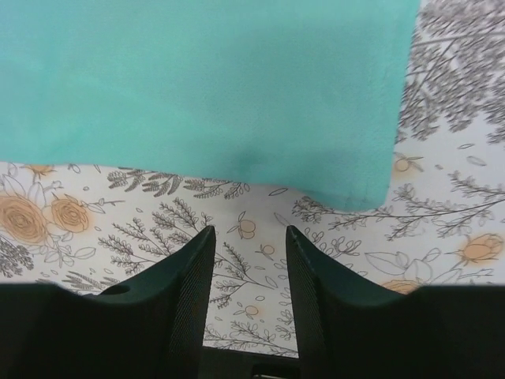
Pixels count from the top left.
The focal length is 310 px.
### State the distance between the gripper fingertips and the teal cloth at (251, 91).
68 mm

